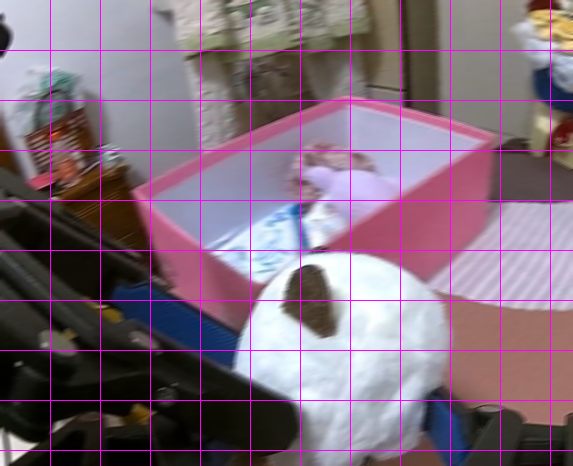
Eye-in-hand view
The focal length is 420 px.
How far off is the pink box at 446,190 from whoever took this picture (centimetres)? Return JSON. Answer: {"answer_cm": 34}
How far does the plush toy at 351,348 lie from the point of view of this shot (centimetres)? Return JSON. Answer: {"answer_cm": 11}
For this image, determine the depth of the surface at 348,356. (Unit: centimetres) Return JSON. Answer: {"answer_cm": 11}
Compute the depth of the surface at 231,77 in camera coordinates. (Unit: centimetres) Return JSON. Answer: {"answer_cm": 116}
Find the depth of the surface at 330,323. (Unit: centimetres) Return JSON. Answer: {"answer_cm": 11}
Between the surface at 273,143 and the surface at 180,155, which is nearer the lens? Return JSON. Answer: {"answer": "surface at 273,143"}
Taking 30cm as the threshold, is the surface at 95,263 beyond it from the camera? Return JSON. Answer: {"answer": false}
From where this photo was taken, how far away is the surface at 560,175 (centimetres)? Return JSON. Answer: {"answer_cm": 52}
